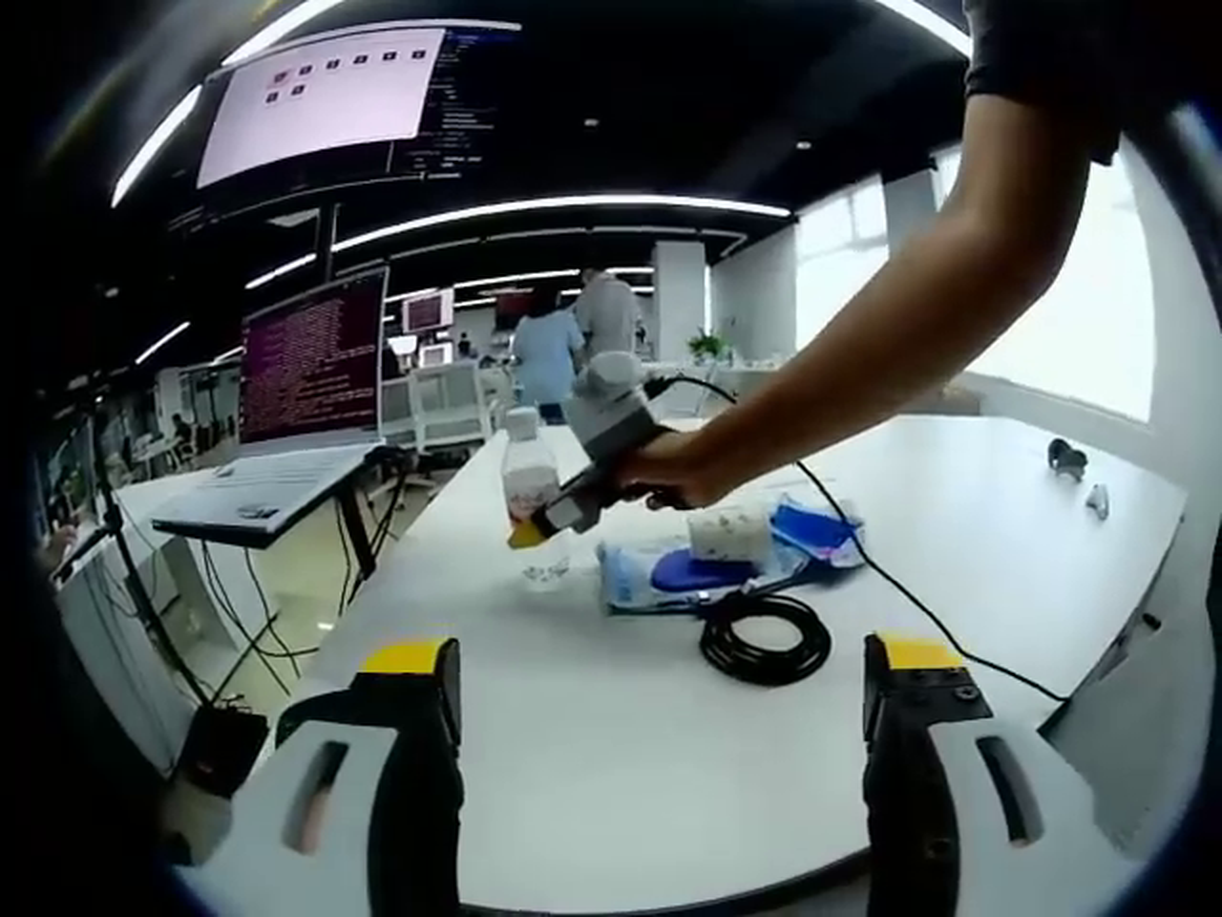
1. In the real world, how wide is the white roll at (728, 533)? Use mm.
Approx. 56 mm
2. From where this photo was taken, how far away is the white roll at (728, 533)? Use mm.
Approx. 408 mm
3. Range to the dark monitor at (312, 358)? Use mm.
Approx. 420 mm
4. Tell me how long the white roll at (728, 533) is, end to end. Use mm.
Approx. 84 mm
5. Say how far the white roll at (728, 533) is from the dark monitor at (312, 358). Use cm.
Approx. 62.2 cm
